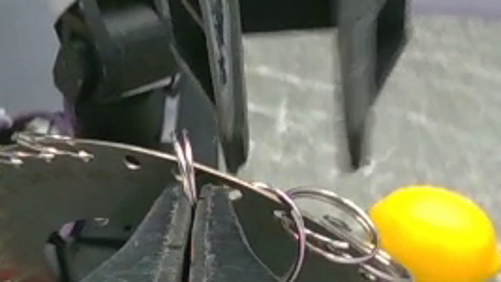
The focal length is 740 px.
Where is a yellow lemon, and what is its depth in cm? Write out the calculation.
Location: (434, 230)
Opposite edges: (396, 191), (482, 281)
Size in pixels = √((482 − 396)² + (281 − 191)²) = 124 px
Real size ≈ 7.8 cm
Depth = focal length × real size / size in pixels = 740 × 7.8 / 124 = 46.5 cm
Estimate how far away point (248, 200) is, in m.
0.15
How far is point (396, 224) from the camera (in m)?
0.48
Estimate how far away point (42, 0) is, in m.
0.78
